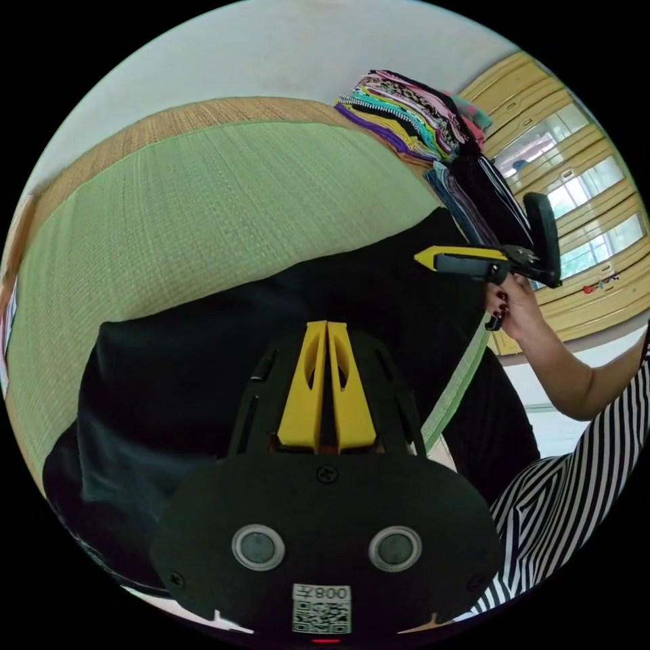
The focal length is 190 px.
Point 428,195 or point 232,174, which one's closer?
point 232,174
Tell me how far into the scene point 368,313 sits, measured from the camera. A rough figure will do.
approx. 23 cm
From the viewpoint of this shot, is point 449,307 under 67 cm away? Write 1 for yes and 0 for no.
1
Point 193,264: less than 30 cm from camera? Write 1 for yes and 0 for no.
1
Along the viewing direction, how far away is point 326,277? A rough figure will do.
approx. 22 cm
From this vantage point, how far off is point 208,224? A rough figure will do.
approx. 19 cm
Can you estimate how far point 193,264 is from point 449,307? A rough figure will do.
approx. 40 cm
